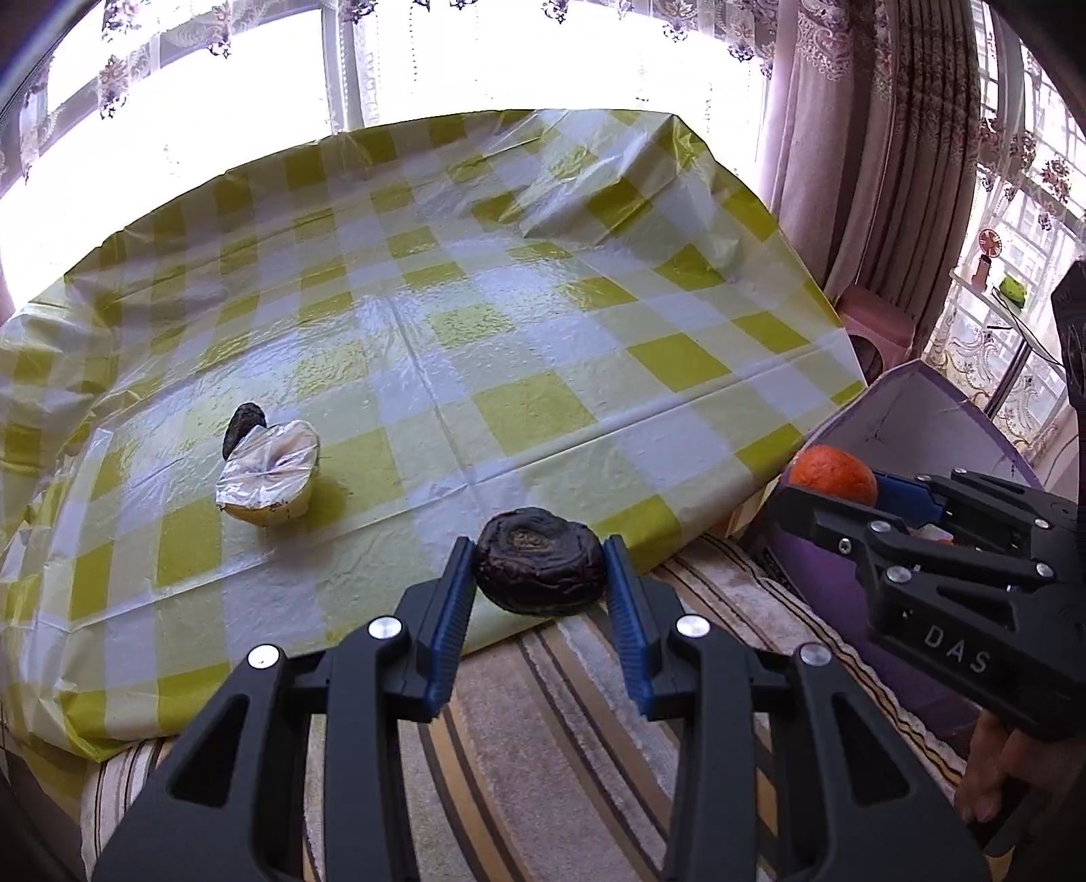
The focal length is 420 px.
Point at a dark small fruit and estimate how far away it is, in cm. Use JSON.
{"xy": [537, 564], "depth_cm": 10.6}
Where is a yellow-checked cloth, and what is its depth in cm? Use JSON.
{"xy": [556, 311], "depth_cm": 32.5}
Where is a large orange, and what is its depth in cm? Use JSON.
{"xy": [827, 469], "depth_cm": 12.6}
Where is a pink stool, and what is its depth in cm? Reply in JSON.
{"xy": [880, 332], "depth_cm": 87.1}
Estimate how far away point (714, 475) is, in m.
0.209
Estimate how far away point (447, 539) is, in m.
0.186
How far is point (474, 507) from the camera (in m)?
0.197
